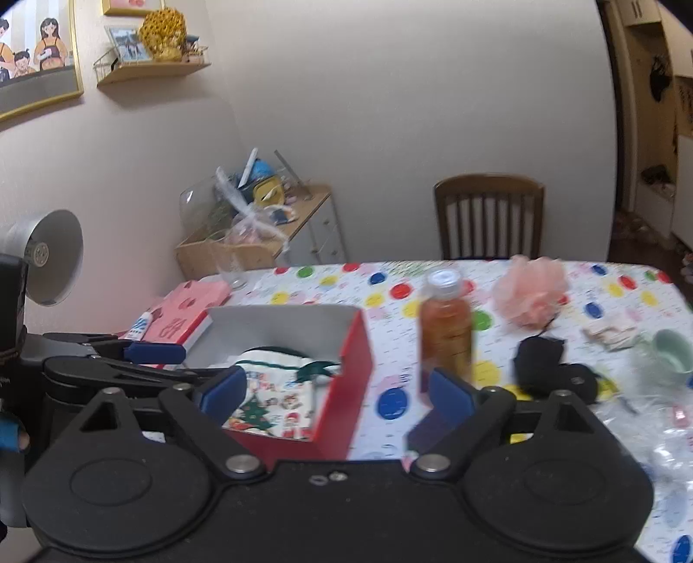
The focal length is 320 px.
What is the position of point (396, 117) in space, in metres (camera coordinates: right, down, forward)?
(0.214, -0.667, 1.073)

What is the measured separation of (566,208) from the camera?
1.063 m

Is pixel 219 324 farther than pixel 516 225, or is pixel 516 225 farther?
pixel 516 225

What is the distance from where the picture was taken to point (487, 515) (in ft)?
0.140

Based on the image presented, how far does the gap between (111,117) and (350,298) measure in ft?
2.714

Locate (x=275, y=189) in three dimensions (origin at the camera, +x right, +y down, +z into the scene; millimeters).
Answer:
(-239, -387, 1133)

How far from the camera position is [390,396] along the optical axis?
418mm

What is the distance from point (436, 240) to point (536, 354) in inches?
39.36

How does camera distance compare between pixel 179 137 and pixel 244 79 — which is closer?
pixel 179 137

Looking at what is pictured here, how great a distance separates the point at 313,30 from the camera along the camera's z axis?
0.927 metres

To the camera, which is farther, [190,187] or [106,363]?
[190,187]

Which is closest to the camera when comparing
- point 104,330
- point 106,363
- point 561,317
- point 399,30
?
point 106,363

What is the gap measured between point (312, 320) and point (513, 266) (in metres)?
0.310

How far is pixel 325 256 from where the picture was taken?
47.72 inches

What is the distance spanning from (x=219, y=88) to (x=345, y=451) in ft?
4.489

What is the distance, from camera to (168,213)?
34.99 inches

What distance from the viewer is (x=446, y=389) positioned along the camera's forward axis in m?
0.120

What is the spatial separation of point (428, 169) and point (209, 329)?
1.014 metres

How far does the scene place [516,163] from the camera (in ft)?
3.406

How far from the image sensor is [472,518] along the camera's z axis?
0.044m

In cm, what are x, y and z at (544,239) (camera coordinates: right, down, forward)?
(87.5, -23.8, 117.0)

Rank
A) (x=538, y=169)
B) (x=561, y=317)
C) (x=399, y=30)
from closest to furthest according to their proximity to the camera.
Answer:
(x=561, y=317) → (x=399, y=30) → (x=538, y=169)

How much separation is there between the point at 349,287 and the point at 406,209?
735 millimetres
